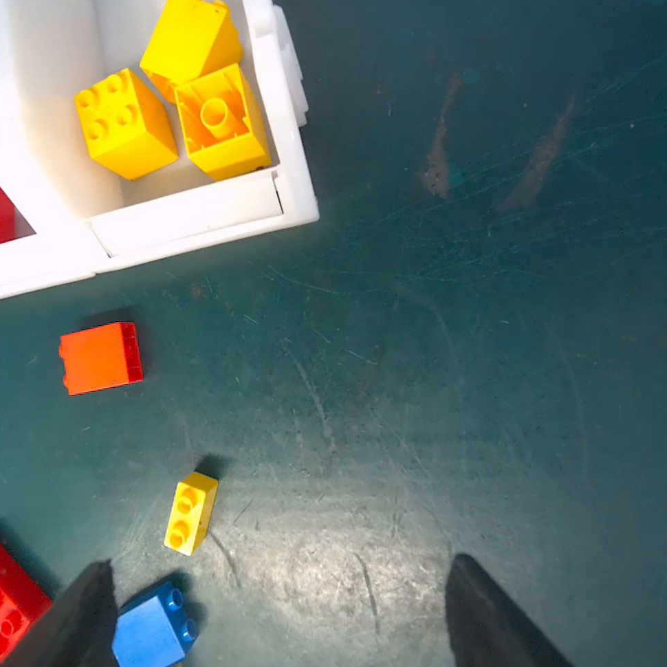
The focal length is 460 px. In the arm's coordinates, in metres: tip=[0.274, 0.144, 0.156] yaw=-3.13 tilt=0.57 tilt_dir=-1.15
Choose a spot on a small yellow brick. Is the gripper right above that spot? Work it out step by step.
Small yellow brick: pixel (195, 491)
Spot straight below the gripper: (335, 448)
Gap right in the image ~ -0.068 m
Gap up in the image ~ -0.019 m
Image right, in the arm's axes = (cos(yaw), sin(yaw)) = (cos(-3.13), sin(-3.13)) = (-1.000, -0.012)
Image up, in the arm's axes = (-sin(yaw), cos(yaw)) = (0.012, -1.000)
Move = gap right * image right + gap up * image up = -0.068 * (-1.000, -0.012) + (-0.019) * (0.012, -1.000) = (0.068, 0.020) m
New position = tip + move = (0.274, 0.144) + (0.068, 0.020) = (0.342, 0.164) m
Length of the move = sqrt(0.068**2 + 0.020**2) = 0.071 m
Lined up (within 0.02 m)? 0.071 >= 0.02, so no
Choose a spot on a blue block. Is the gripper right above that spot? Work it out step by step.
Blue block: pixel (154, 629)
Spot straight below the gripper: (335, 448)
Gap right in the image ~ -0.093 m
Gap up in the image ~ -0.088 m
Image right, in the arm's axes = (cos(yaw), sin(yaw)) = (cos(-3.13), sin(-3.13)) = (-1.000, -0.012)
Image up, in the arm's axes = (-sin(yaw), cos(yaw)) = (0.012, -1.000)
Move = gap right * image right + gap up * image up = -0.093 * (-1.000, -0.012) + (-0.088) * (0.012, -1.000) = (0.092, 0.089) m
New position = tip + move = (0.274, 0.144) + (0.092, 0.089) = (0.366, 0.233) m
Length of the move = sqrt(0.092**2 + 0.089**2) = 0.128 m
Lined up (within 0.02 m)? 0.128 >= 0.02, so no
